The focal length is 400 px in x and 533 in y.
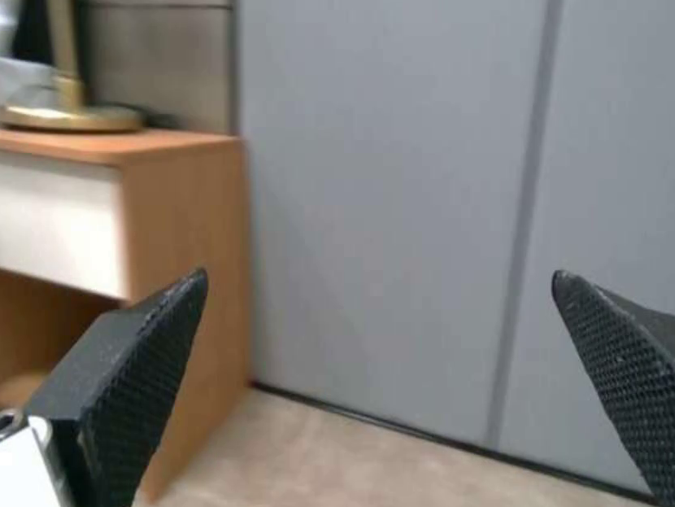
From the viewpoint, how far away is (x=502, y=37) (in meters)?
0.625

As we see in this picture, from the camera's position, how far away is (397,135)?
0.688 meters

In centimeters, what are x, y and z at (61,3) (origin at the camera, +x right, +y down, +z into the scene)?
(-37.7, -25.6, 55.3)

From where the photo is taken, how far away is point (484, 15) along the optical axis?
0.632 m

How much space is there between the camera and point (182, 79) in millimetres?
803

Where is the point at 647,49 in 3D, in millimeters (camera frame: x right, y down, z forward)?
(460, -227, 582)

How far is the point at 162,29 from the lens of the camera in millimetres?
795

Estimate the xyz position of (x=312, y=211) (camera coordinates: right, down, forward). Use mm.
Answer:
(-47, -60, 763)

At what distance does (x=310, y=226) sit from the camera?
766 mm

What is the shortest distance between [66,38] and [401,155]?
0.514 meters

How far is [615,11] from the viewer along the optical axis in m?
0.587

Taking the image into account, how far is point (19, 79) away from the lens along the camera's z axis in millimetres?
513

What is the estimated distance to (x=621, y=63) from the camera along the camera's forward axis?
1.934 ft
